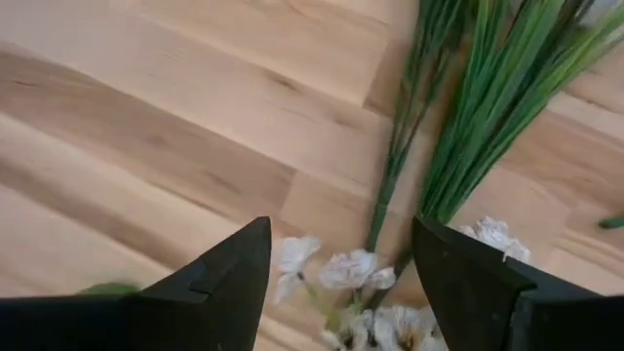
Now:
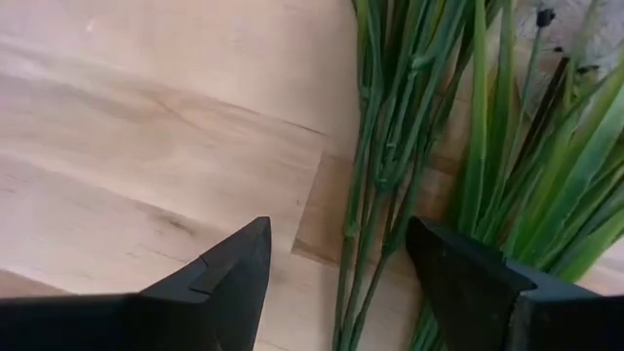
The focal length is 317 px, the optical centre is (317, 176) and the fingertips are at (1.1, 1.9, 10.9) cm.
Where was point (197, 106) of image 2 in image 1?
[310, 4]
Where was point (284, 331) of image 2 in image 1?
[350, 164]
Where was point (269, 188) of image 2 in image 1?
[350, 61]
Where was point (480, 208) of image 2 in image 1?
[478, 68]
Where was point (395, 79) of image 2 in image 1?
out of view
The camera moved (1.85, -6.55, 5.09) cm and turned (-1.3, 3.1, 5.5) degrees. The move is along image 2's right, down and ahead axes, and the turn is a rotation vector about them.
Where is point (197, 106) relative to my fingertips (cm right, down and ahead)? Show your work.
Match in image 1: (310, 4)
Lens distortion: small
Without the rotation = (310, 4) rotated by (1.3, -3.1, -5.5) degrees = (276, -4)
Shift in y = -4 - 106 = -110 px
Pixels from centre = -4 - 176 = -180 px
Depth = (focal length * move down - pixels from centre * move ahead) / shift = (317 * (-6.55) - (-180) * 5.09) / (-110) = (-2076.35 - (-916.2)) / (-110) = -1160.15 / (-110) = 10.5 cm
Right of the camera = (x - centre x) * depth / focal length = (197 - 317) * 10.5 / 317 = -4.0 cm
Down from the camera = (y - centre y) * depth / focal length = (106 - 176) * 10.5 / 317 = -2.3 cm
From the fingertips = (right, down, depth) - fingertips = (-4.0, -2.3, 10.5) - (1.1, 1.9, 10.9) = (-5.1, -4.2, -0.4) cm
Between the fingers? no
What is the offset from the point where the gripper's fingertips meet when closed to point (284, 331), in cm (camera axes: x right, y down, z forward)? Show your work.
Match in image 1: (350, 164)
Lens distortion: small
Without the rotation = (350, 164) rotated by (1.3, -3.1, -5.5) degrees = (331, 155)
Shift in y = 155 - 331 = -176 px
Pixels from centre = 155 - 176 = -21 px
Depth = (focal length * move down - pixels from centre * move ahead) / shift = (317 * (-6.55) - (-21) * 5.09) / (-176) = (-2076.35 - (-106.89)) / (-176) = -1969.46 / (-176) = 11.2 cm
Right of the camera = (x - centre x) * depth / focal length = (284 - 317) * 11.2 / 317 = -1.2 cm
Down from the camera = (y - centre y) * depth / focal length = (331 - 176) * 11.2 / 317 = 5.5 cm
From the fingertips = (right, down, depth) - fingertips = (-1.2, 5.5, 11.2) - (1.1, 1.9, 10.9) = (-2.3, 3.6, 0.3) cm
Between the fingers? no
